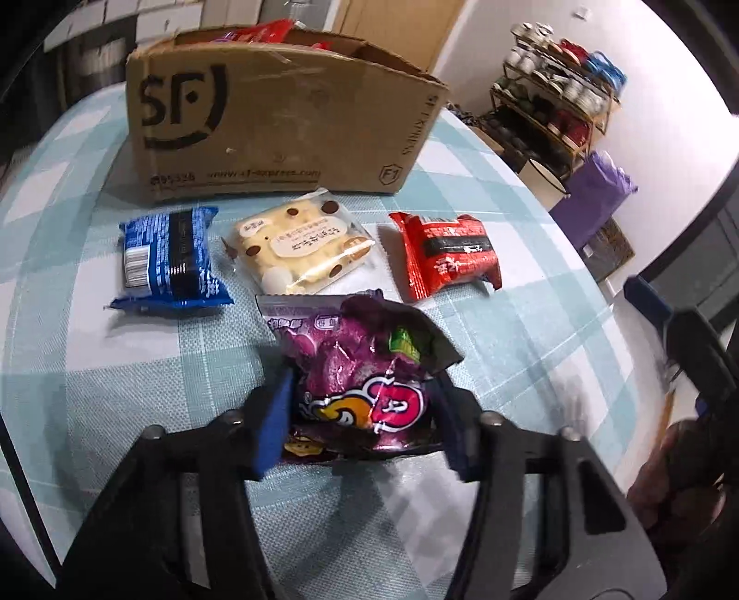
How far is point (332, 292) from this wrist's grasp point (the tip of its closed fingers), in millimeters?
47

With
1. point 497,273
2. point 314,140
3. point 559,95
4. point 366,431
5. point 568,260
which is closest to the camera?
point 366,431

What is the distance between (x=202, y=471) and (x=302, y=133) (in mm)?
170

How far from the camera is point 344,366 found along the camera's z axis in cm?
9.5

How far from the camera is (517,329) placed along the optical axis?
0.189 meters

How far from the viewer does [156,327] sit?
0.382ft

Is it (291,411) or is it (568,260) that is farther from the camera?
(568,260)

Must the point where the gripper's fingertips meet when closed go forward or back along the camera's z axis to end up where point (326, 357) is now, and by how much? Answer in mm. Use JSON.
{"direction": "back", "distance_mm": 34}

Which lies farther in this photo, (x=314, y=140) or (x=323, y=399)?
(x=314, y=140)

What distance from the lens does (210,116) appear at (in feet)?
0.386

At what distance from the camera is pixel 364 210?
20.6cm

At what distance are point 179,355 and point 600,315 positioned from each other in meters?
0.394

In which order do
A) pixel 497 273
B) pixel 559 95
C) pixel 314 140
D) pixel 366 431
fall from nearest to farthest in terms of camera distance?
pixel 366 431
pixel 314 140
pixel 497 273
pixel 559 95

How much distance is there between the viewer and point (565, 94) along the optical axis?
33.95 inches

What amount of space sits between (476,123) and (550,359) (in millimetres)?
1807

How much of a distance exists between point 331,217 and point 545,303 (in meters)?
0.198

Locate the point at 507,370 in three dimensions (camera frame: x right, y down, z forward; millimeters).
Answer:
(97, 54, 166)

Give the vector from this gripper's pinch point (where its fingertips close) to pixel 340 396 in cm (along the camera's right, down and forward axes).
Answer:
(-0.7, 0.0, -4.1)

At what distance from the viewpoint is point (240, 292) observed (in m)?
0.143

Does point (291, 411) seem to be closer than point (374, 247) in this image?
Yes

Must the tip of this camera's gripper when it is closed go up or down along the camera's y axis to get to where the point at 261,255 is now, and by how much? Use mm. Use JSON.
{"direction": "up", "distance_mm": 52}

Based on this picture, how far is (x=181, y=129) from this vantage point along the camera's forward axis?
116 mm

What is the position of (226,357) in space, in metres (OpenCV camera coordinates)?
(-0.064, 0.032, 0.122)

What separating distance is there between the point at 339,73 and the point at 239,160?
79 millimetres

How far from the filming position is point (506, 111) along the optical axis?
4.391 ft

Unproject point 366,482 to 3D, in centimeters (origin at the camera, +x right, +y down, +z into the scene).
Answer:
(0.2, 8.8, 10.9)
